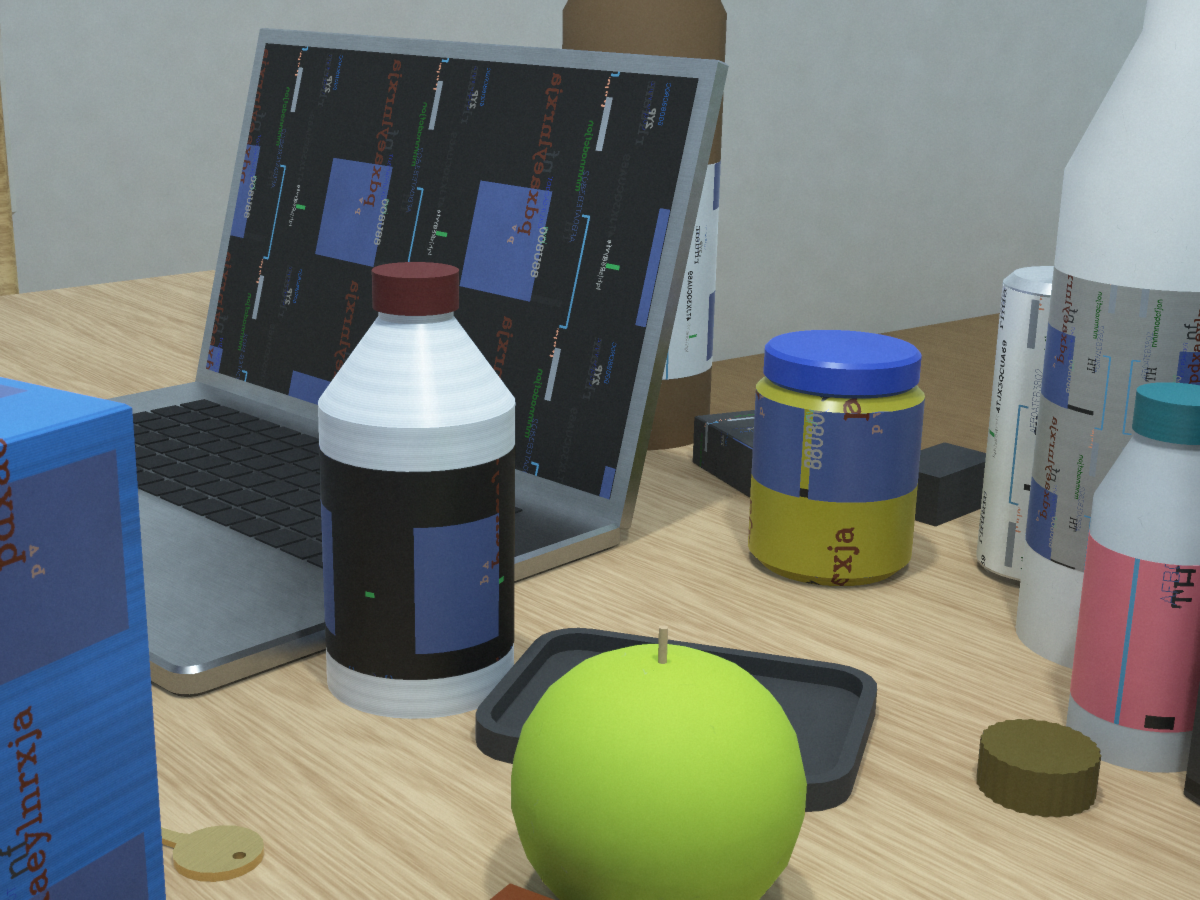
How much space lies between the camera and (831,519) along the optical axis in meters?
0.669

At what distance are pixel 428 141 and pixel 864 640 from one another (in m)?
0.363

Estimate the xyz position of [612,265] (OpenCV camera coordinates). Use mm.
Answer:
(6, -86, 733)

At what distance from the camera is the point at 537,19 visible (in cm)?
323.0

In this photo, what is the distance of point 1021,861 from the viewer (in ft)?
1.557

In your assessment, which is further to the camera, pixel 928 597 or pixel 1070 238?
pixel 928 597

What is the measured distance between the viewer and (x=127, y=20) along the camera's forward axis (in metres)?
2.727

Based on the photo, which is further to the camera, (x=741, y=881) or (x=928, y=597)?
(x=928, y=597)

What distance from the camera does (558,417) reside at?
749 millimetres

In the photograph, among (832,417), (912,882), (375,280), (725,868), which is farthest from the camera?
(832,417)

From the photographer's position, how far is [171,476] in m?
0.768

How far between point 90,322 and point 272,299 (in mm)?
305

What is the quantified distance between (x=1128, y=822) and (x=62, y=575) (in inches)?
13.89

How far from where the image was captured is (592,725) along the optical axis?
409 millimetres

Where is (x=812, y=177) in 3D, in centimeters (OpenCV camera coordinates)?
(51.5, -66.0, 381.4)

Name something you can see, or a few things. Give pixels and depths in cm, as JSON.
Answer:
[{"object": "cap", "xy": [1038, 767], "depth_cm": 49.9}, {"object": "bottle", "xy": [417, 508], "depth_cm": 53.3}]

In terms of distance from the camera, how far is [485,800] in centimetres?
50.3

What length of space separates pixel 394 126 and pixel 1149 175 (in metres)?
0.426
